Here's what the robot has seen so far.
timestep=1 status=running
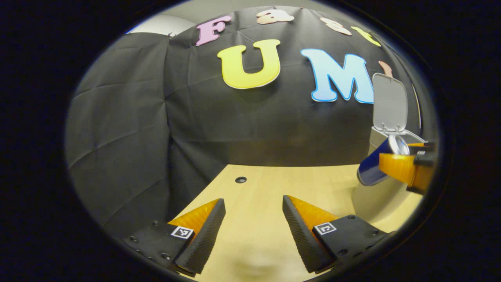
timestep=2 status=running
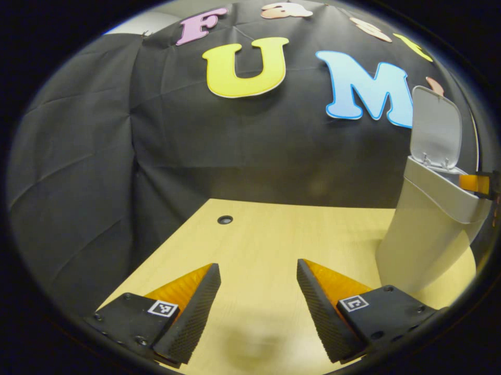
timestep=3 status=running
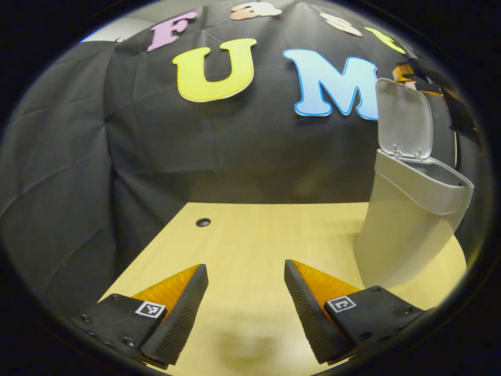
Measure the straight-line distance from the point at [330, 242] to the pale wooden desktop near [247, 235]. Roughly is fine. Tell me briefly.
Best guess: 26 centimeters.
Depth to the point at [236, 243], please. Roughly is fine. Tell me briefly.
That's 46 centimeters.
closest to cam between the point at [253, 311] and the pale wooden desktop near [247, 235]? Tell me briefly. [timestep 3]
The point at [253, 311] is closer to the camera.
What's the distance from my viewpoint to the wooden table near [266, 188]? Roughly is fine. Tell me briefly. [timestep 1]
About 49 centimeters from the camera.
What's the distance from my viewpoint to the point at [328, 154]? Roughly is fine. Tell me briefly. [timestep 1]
Close to 53 centimeters.
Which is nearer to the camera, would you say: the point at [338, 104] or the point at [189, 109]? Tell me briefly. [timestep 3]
The nearer one is the point at [338, 104].
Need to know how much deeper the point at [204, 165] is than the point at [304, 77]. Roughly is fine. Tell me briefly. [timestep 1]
The point at [204, 165] is farther by 31 centimeters.
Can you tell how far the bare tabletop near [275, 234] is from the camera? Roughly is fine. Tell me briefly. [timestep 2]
Its depth is about 48 centimeters.
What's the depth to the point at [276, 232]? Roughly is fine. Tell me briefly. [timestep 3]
The point at [276, 232] sits about 50 centimeters away.
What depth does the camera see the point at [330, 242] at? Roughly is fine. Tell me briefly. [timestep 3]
43 centimeters from the camera.
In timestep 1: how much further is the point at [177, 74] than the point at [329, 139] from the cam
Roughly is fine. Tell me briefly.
Depth difference is 13 centimeters.
